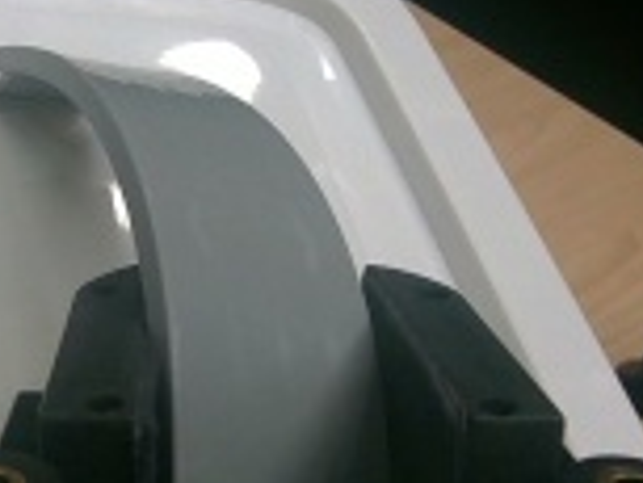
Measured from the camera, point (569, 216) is 53.0 centimetres away.
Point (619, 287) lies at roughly 49.0 centimetres from the camera.
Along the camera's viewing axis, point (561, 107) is 62.5 centimetres out.
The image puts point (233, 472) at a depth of 8.5 centimetres.
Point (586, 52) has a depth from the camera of 145.5 centimetres.
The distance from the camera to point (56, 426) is 7.5 centimetres.
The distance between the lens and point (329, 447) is 9.1 centimetres.
